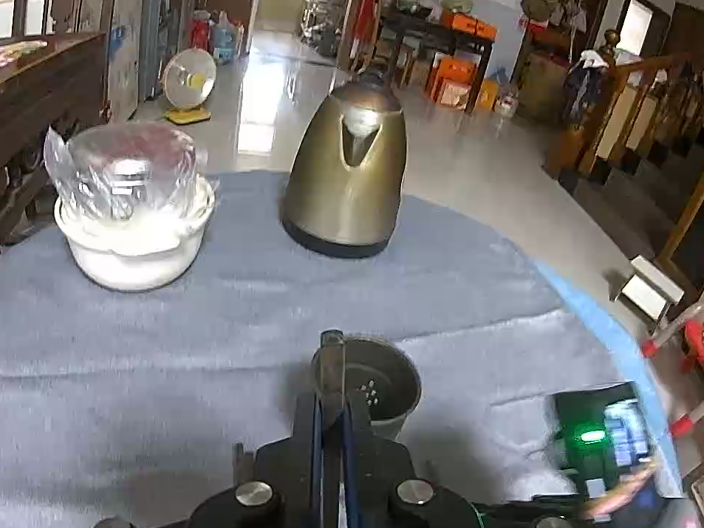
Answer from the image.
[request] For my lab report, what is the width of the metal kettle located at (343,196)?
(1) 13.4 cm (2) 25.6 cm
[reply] (1) 13.4 cm
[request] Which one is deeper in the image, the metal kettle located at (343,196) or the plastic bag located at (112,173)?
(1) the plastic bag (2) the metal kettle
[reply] (2) the metal kettle
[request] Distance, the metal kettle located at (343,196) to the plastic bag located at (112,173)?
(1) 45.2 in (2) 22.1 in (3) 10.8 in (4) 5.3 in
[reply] (3) 10.8 in
